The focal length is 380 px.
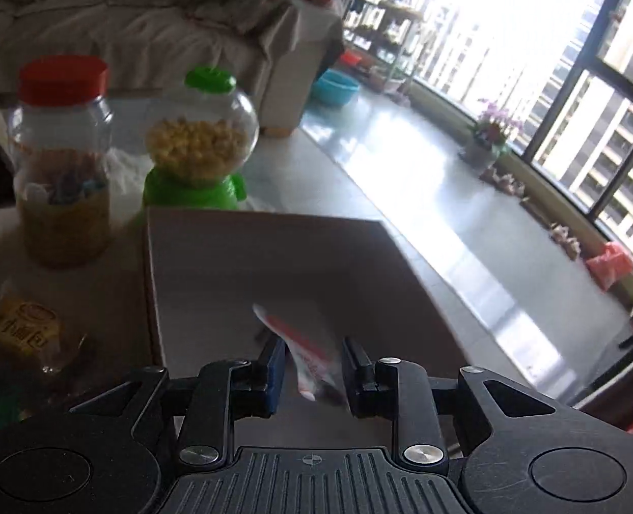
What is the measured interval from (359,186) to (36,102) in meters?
1.574

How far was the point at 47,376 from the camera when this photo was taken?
6.52 inches

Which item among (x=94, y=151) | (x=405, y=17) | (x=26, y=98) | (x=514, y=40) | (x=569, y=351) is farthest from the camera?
(x=405, y=17)

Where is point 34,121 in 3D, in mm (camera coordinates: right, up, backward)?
(-182, 87, -185)

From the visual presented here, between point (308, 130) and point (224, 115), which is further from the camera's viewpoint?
point (308, 130)

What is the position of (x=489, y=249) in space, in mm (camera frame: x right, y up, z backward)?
(854, 35, -1747)

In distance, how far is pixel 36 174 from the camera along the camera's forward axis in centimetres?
20.7

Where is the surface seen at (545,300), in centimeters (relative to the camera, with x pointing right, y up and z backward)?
(112.0, -21.3, -161.5)

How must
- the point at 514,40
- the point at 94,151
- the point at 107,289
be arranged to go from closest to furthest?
the point at 94,151 < the point at 107,289 < the point at 514,40

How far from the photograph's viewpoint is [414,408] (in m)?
0.077

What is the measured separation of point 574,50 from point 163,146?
3002 mm

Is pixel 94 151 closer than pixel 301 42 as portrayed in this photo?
Yes

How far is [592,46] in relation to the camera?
1.877 metres

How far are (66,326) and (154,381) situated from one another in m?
0.187

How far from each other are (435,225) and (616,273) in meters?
1.515

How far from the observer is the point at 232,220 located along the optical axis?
0.859 feet

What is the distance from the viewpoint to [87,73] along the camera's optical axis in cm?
19.0

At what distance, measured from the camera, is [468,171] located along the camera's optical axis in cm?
242.3

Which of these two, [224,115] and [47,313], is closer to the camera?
[47,313]

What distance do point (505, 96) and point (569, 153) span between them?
0.679 m

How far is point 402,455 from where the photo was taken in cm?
6.2

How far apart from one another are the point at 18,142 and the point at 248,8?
1466mm

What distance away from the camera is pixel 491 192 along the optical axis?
2.327 m
